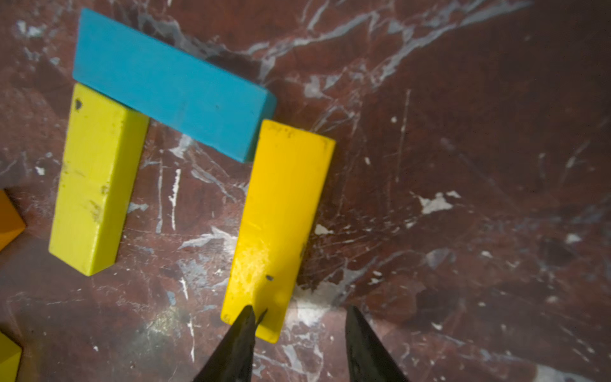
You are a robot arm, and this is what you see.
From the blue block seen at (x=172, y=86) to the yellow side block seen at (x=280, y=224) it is 7.1 centimeters.
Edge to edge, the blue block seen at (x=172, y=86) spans 2.9 centimeters.
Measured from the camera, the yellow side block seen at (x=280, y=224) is 9.1 centimeters away.
